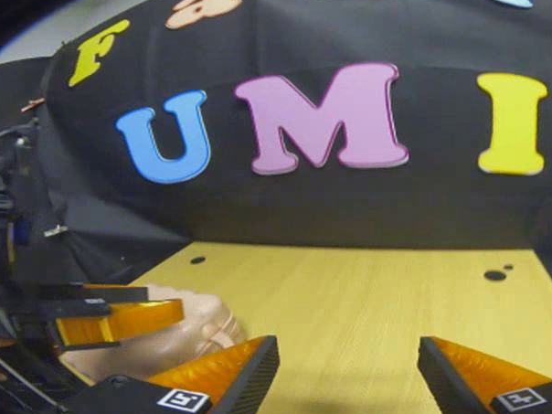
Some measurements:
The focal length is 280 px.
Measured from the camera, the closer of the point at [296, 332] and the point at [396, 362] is the point at [396, 362].
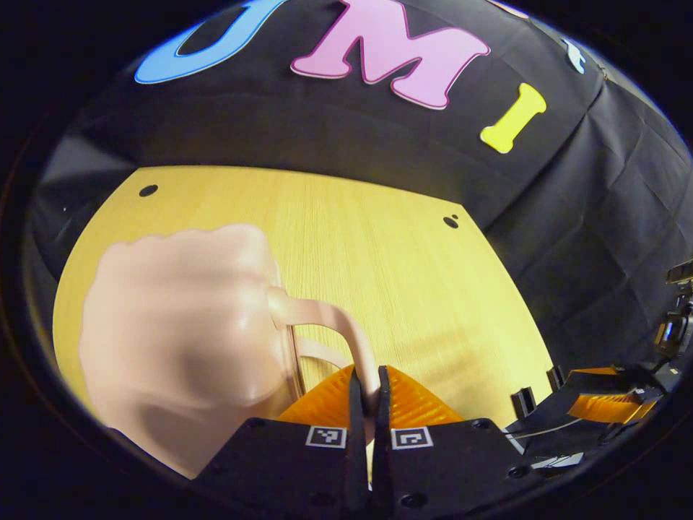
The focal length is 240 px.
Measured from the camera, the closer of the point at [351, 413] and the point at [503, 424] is the point at [351, 413].
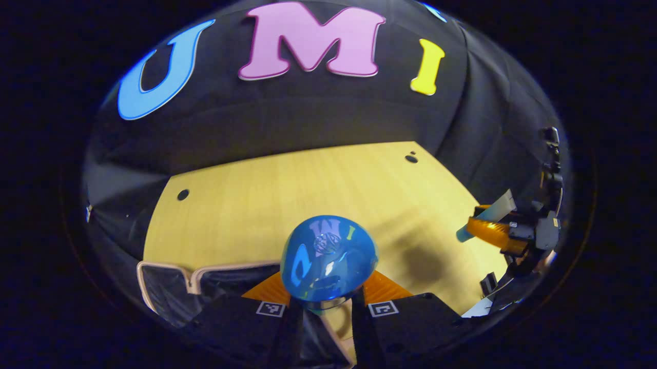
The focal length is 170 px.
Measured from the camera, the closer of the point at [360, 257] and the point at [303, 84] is the point at [360, 257].
